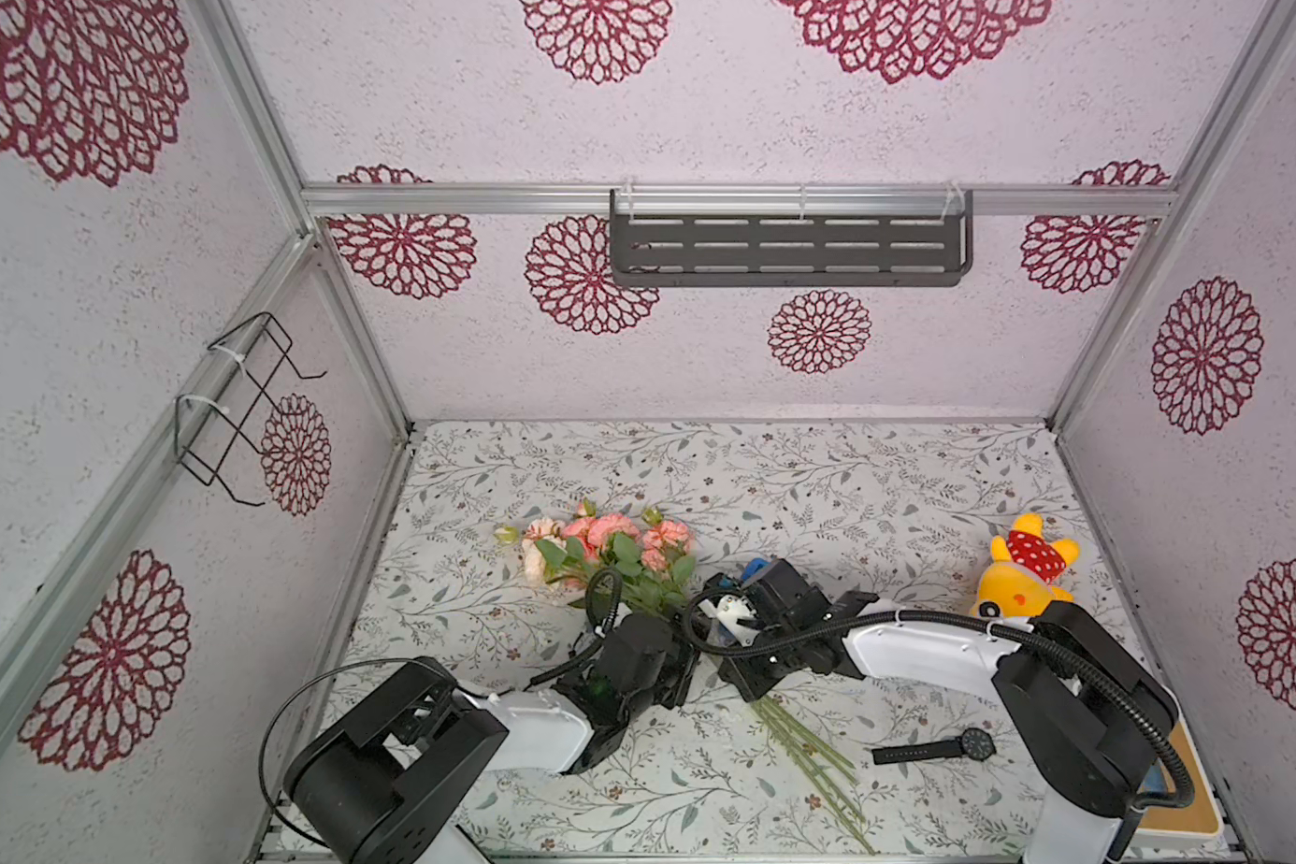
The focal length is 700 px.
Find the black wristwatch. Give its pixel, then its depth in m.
(975, 743), 0.872 m
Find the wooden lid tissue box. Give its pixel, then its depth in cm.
(1196, 824), 76.2 cm
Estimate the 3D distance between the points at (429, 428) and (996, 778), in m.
1.041
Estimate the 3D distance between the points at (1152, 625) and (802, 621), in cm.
64.4
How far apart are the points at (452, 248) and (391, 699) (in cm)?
73.8
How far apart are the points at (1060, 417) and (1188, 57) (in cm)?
57.7
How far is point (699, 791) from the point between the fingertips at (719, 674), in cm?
14.3
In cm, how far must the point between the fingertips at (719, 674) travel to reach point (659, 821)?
18.9
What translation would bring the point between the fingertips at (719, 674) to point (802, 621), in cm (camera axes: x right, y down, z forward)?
8.3, -10.3, -17.6
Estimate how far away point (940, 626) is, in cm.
58.7
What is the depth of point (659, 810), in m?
0.833
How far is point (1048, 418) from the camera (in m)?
1.268
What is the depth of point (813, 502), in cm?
113.7
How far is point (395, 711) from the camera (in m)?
0.486
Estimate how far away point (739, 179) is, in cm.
94.4
